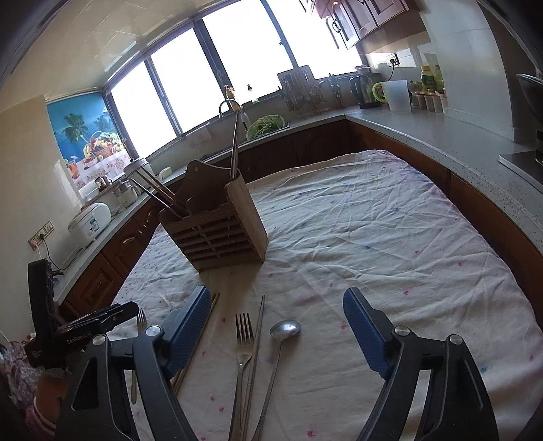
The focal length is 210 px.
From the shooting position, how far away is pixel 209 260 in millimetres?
356

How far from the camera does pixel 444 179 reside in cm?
35.0

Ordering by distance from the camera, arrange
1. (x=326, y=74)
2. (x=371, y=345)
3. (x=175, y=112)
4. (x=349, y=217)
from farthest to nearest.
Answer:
1. (x=175, y=112)
2. (x=326, y=74)
3. (x=349, y=217)
4. (x=371, y=345)

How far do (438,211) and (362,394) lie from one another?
0.286m

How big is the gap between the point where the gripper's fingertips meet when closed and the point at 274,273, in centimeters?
18.0

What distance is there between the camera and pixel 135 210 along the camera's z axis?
115.9 cm

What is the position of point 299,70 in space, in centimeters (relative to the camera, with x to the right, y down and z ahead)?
(19.0, -129.6, 128.6)

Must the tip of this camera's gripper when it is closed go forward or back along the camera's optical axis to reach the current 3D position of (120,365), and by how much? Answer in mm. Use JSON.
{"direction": "back", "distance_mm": 74}

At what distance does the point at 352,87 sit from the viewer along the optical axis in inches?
38.12

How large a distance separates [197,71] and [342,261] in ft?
7.114

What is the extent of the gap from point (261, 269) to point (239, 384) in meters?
0.179

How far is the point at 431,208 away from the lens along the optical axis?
0.273 m

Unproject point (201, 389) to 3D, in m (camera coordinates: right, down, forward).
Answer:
(-0.087, 0.185, 0.183)

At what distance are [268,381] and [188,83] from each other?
229.1cm

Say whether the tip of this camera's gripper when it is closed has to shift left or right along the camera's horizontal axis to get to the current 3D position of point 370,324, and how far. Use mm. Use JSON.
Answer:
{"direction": "right", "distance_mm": 40}

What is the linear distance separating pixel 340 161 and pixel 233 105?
56.18 inches

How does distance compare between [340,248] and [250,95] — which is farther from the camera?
[250,95]

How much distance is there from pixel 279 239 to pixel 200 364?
245 millimetres

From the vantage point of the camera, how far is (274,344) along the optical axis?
21.4 cm

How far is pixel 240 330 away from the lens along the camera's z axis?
0.238 meters

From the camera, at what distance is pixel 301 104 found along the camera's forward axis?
4.387ft

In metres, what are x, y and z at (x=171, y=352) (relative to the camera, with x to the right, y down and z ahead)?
(-0.041, 0.047, 0.065)

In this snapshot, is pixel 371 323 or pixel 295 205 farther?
pixel 295 205

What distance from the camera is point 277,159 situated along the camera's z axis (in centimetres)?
124.6

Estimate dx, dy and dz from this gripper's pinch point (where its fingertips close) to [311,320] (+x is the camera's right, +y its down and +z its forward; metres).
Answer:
(0.040, 0.064, 0.093)

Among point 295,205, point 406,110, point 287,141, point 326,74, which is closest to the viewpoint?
point 295,205

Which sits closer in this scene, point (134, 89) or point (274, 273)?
point (274, 273)
